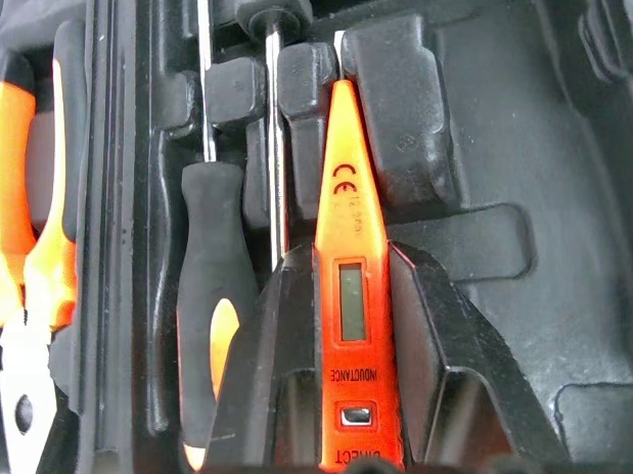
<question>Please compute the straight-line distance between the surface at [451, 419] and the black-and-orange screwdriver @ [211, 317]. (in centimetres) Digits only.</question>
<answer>6.4</answer>
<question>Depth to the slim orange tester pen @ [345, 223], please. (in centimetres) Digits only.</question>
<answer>9.5</answer>
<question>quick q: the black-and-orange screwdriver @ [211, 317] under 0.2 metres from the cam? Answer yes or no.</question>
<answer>Yes</answer>
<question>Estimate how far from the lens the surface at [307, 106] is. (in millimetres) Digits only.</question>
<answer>107</answer>
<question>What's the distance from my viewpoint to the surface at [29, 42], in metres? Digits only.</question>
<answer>0.143</answer>
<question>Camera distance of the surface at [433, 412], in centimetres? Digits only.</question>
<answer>6.4</answer>
